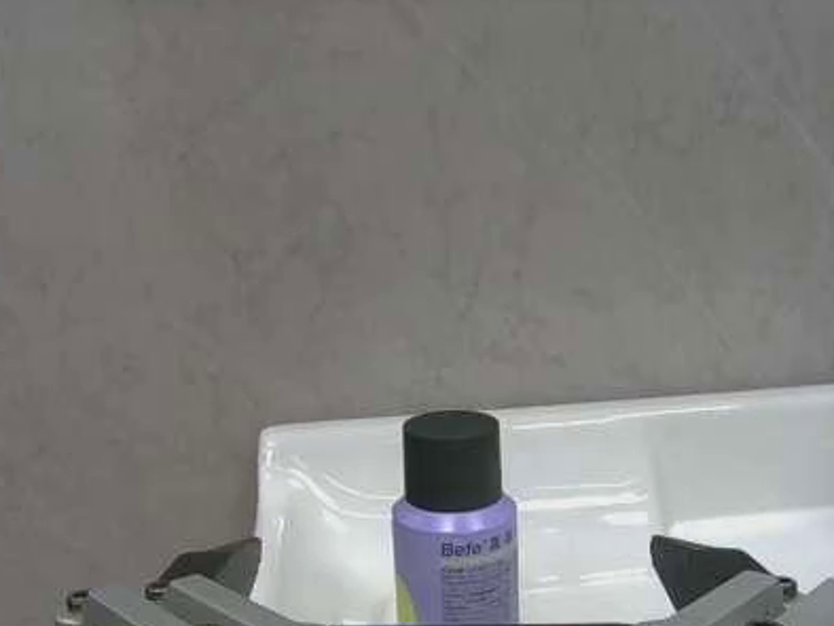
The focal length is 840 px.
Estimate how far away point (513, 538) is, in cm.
28.8
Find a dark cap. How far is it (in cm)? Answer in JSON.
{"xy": [449, 447], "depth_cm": 27.9}
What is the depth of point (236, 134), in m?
0.426
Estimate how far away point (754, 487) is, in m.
0.465
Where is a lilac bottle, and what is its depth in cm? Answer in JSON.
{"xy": [456, 521], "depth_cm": 27.8}
